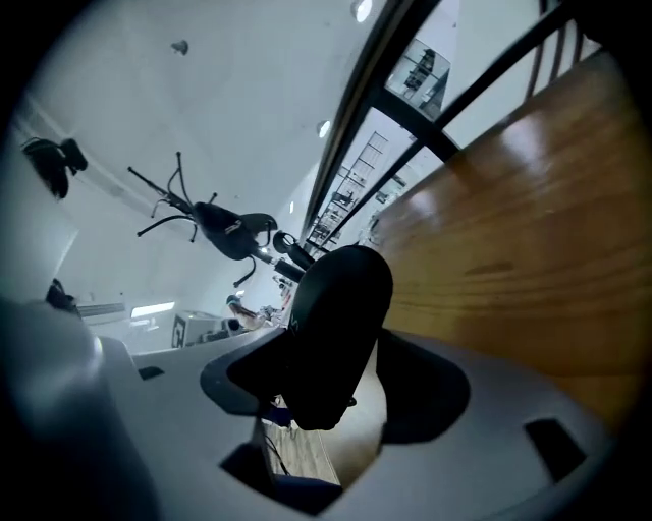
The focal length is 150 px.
What's the camera depth reading for point (444, 326) (inches)? Number only.

5.4

Answer this for the image: point (396, 254) closer to the camera than point (435, 217)? Write 1 for yes and 0 for no.

0

Depth check: which is nearer the camera, point (470, 201) or point (459, 172)?

point (470, 201)

Distance, point (416, 145) to point (444, 326) (inches)? Number only.

17.8

In this picture, how far from the camera is point (194, 185) (inches)? Number only.

92.3

What's the camera depth reading for point (416, 145) (inches)? Number only.

13.5

How much distance lies between point (435, 217) and point (396, 254), point to point (inches)? Number only.

4.1

